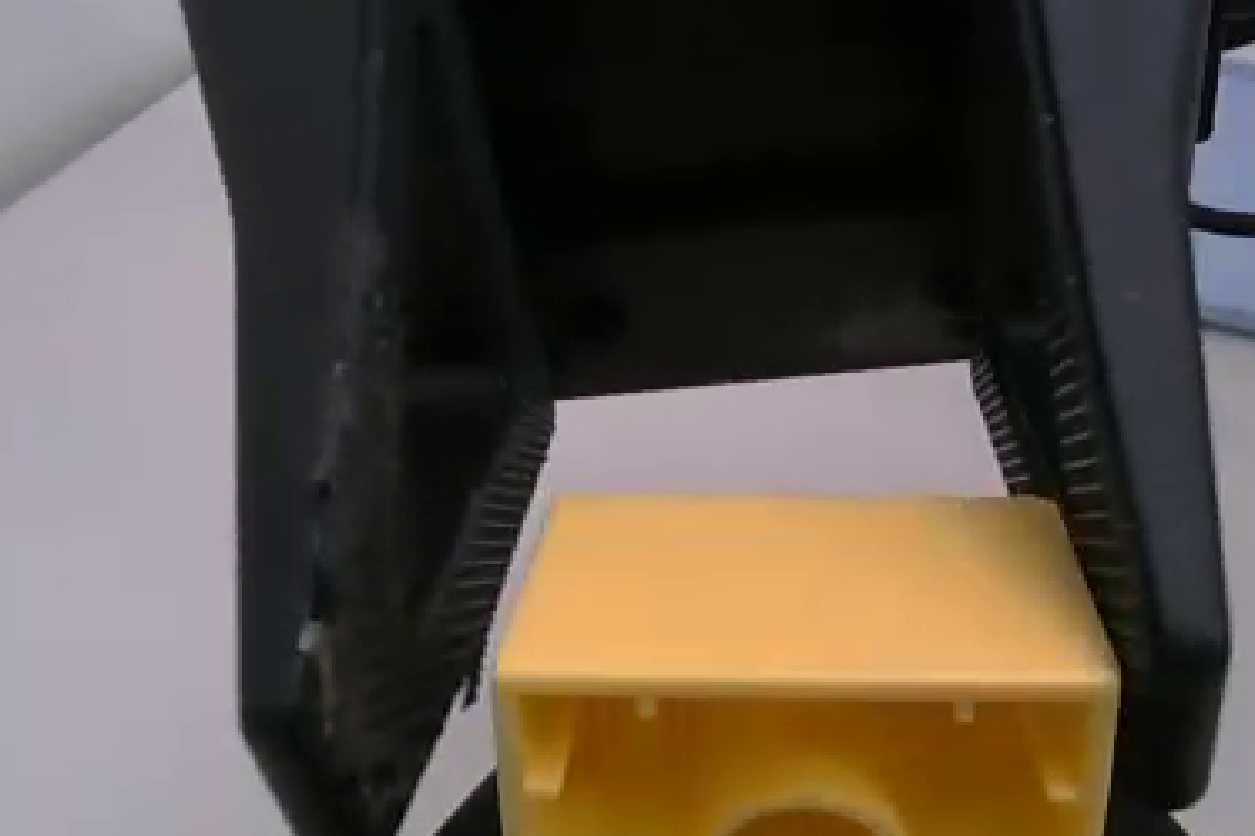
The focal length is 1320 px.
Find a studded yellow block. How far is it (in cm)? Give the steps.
Pixel: (807, 730)
Edges: (505, 810), (1102, 810)
Apparent span = 1102 − 505 = 597 px
Physical span ≈ 3.1 cm
Depth = focal length × physical span ÷ apparent span = 1320 × 3.1 ÷ 597 = 6.9 cm
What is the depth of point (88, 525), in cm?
37.0
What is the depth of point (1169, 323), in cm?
7.2
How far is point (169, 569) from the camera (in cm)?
36.0
